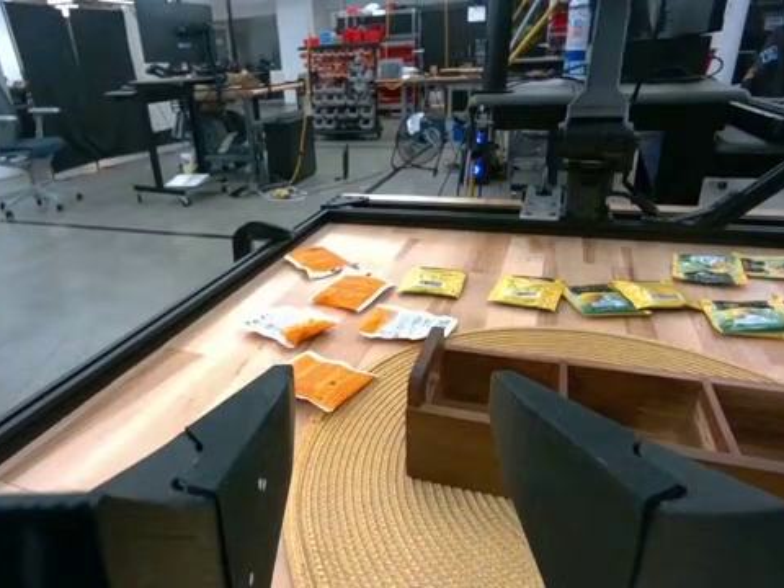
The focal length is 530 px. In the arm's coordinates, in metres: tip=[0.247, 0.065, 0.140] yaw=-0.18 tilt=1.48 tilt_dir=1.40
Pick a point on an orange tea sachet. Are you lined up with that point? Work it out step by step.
Orange tea sachet: pixel (325, 378)
Where the gripper would land if lowered straight down: below the image
Offset right in the image ≈ -0.040 m
Offset up in the image ≈ 0.247 m
Image right, in the arm's axes = (cos(yaw), sin(yaw)) = (cos(-0.18), sin(-0.18)) = (0.984, -0.179)
Image up, in the arm's axes = (-sin(yaw), cos(yaw)) = (0.179, 0.984)
Move = offset right × image right + offset up × image up = -0.040 × (0.984, -0.179) + 0.247 × (0.179, 0.984) = (0.005, 0.250) m
Goal = tip + move = (0.247, 0.065) + (0.005, 0.250) = (0.252, 0.315) m
Length of the move = √(0.005² + 0.250²) = 0.250 m
Lined up (within 0.02 m)? 0.250 ≥ 0.02, so no
